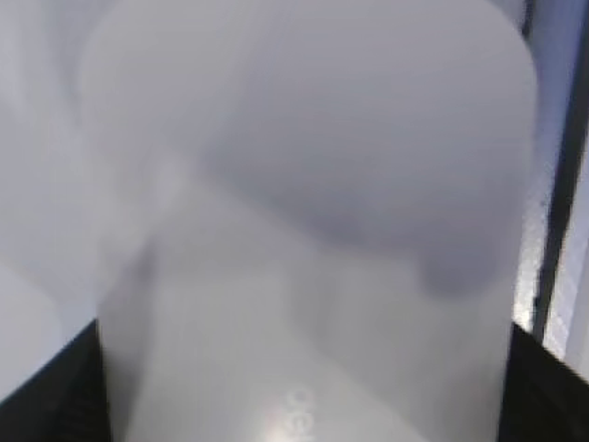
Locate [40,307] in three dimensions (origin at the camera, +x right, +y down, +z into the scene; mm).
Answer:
(-56, 19, 150)

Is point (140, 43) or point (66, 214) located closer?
point (140, 43)

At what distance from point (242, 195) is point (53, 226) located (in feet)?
0.21

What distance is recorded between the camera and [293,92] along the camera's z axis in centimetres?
8.8

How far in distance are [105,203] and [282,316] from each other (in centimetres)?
2.9

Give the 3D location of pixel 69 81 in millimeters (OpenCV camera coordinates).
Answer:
(-42, -26, 128)

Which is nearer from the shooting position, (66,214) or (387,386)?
(387,386)

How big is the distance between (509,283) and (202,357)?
45mm

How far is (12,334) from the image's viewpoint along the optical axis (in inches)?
6.01

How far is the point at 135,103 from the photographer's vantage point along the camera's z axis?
0.09m

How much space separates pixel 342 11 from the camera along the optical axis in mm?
85

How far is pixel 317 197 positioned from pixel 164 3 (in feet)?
0.10

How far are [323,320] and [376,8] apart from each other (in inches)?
1.71

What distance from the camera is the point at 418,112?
0.288 ft

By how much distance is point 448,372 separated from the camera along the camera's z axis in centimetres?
9.9

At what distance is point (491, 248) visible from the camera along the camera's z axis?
0.306 ft

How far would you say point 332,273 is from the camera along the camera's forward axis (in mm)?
94

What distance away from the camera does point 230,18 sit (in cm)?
8.6

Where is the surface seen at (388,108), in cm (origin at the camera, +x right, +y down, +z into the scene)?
(1.2, -1.5, 8.8)

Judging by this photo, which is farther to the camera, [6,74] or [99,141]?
[6,74]
